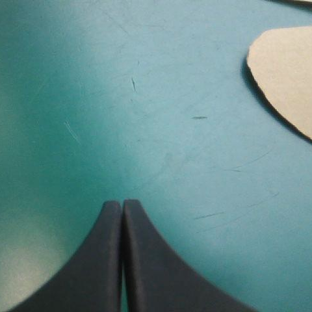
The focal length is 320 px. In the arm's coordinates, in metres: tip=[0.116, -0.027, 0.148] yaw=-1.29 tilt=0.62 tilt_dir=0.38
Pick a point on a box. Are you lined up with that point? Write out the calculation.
Box: pixel (298, 77)
Where the gripper would land if lowered straight down: (131, 223)
Error right in the image ~ 0.106 m
Error up in the image ~ 0.086 m
Image right, in the arm's axes = (cos(yaw), sin(yaw)) = (cos(-1.29), sin(-1.29)) = (0.277, -0.961)
Image up, in the arm's axes = (-sin(yaw), cos(yaw)) = (0.961, 0.277)
Move = error right * image right + error up * image up = 0.106 * (0.277, -0.961) + 0.086 * (0.961, 0.277) = (0.112, -0.078) m
Goal = tip + move = (0.116, -0.027) + (0.112, -0.078) = (0.228, -0.105) m
Length of the move = sqrt(0.112**2 + (-0.078)**2) = 0.136 m
Lined up (within 0.02 m)? 0.136 >= 0.02, so no
